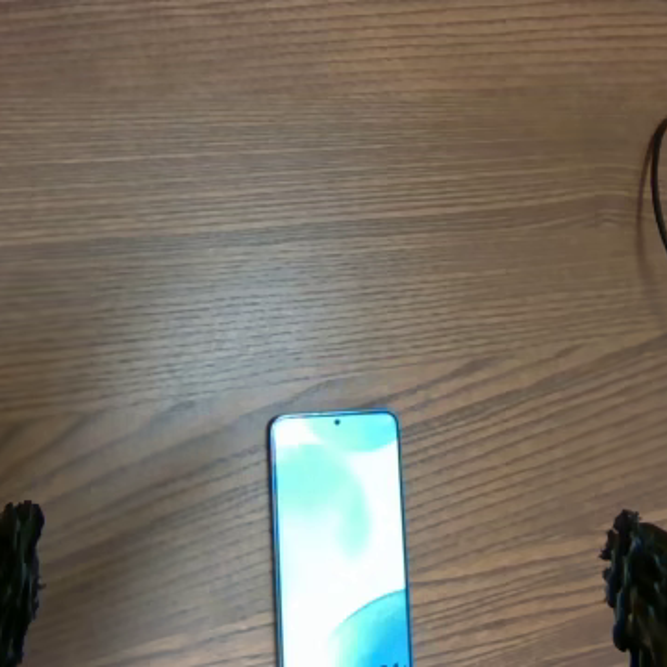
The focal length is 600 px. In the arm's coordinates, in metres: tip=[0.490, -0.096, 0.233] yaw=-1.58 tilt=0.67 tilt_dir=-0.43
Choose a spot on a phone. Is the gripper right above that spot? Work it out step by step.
Phone: at (341, 591)
Where the gripper would land: (187, 459)
Gap right in the image ≈ 0.085 m
Gap up in the image ≈ -0.071 m
Image right, in the arm's axes = (cos(yaw), sin(yaw)) = (cos(-1.58), sin(-1.58)) = (-0.009, -1.000)
Image up, in the arm's axes = (-sin(yaw), cos(yaw)) = (1.000, -0.009)
Move = gap right * image right + gap up * image up = 0.085 * (-0.009, -1.000) + (-0.071) * (1.000, -0.009) = (-0.072, -0.084) m
Goal = tip + move = (0.490, -0.096) + (-0.072, -0.084) = (0.418, -0.180) m
Length of the move = sqrt((-0.072)^2 + (-0.084)^2) = 0.111 m
Lined up (within 0.02 m)? 0.111 >= 0.02, so no
